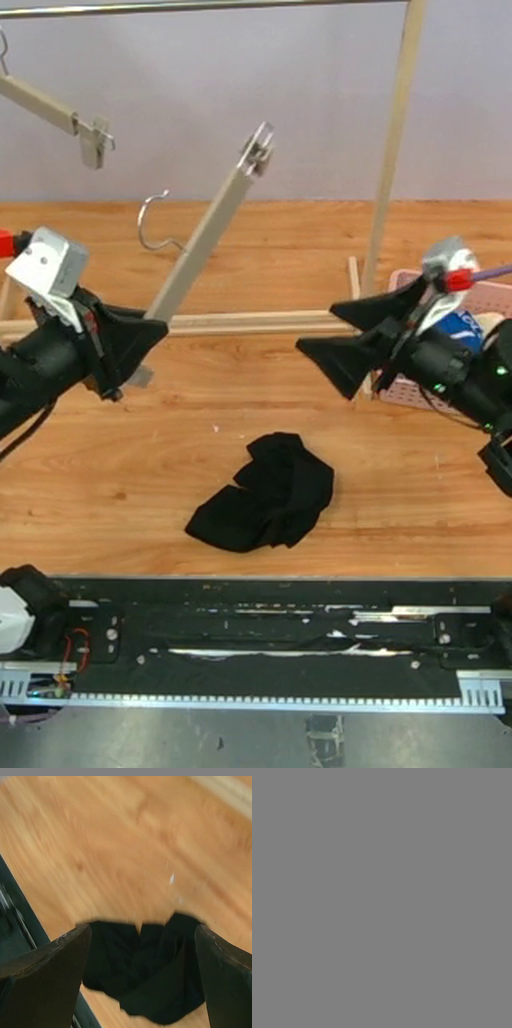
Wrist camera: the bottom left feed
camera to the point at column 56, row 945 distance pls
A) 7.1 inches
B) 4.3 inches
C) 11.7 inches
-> B)
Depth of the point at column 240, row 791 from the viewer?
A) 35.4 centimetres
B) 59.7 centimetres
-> A)
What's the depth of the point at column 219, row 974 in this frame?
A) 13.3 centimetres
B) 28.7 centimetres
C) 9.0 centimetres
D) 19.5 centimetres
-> C)
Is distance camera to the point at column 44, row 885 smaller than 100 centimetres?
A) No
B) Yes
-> B)
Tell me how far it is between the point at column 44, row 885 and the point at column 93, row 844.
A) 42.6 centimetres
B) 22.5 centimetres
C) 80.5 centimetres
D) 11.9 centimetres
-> D)
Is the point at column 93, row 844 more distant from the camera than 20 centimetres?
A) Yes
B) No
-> A)
